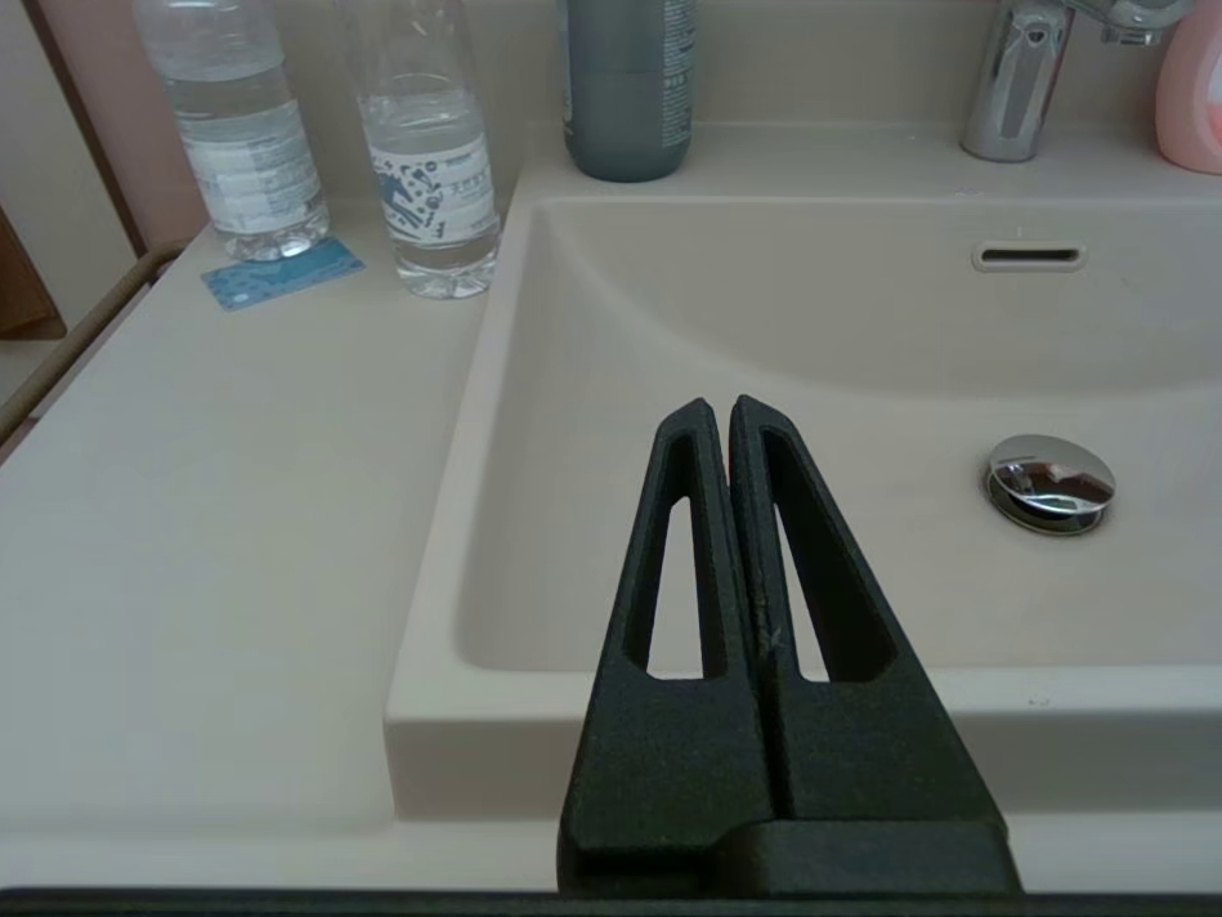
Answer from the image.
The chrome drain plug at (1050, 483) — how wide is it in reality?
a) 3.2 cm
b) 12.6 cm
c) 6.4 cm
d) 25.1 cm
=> c
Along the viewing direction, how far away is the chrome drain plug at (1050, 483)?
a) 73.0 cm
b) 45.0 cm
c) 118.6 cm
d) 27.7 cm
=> b
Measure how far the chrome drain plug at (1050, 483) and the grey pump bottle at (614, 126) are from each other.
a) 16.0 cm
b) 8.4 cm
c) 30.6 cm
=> c
